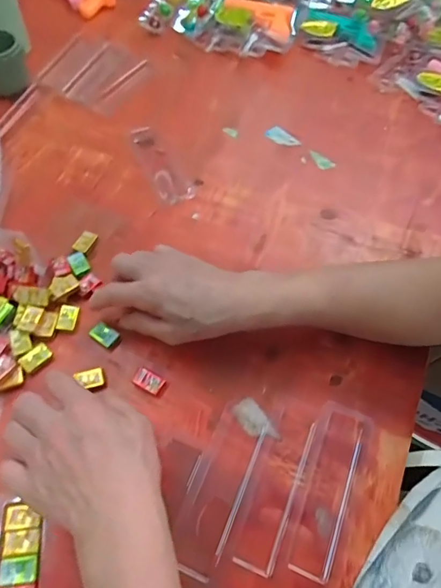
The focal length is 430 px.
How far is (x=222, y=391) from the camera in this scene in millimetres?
385

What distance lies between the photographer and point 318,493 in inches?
13.68

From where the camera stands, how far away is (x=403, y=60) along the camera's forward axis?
63.0cm

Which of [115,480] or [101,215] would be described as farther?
[101,215]

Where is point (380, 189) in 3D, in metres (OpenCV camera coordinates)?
(0.195, -0.127, 0.526)

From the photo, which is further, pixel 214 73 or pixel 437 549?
pixel 214 73

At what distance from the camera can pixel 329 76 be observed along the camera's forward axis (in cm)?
62.2

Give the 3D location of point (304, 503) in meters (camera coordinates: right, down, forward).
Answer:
(0.067, 0.166, 0.342)

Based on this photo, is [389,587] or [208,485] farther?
[208,485]

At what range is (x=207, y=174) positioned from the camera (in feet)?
1.721

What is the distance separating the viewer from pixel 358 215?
503mm

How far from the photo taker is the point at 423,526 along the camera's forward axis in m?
0.271

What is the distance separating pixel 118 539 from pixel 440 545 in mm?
191

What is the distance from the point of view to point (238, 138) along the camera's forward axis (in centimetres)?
55.9

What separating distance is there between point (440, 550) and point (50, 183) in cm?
50.1

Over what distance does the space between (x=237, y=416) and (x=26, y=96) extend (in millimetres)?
501

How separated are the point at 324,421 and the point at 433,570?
13.5 centimetres

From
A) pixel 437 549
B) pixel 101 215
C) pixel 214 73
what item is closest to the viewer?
pixel 437 549

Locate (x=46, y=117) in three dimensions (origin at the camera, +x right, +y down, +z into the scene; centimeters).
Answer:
(-22.4, -22.8, 55.7)

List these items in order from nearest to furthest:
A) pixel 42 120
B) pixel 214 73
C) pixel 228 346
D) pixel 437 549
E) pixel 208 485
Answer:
pixel 437 549
pixel 208 485
pixel 228 346
pixel 42 120
pixel 214 73

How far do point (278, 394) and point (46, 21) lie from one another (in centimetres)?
70.6

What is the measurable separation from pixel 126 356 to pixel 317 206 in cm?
27.9

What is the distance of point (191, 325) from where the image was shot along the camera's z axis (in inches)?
13.94
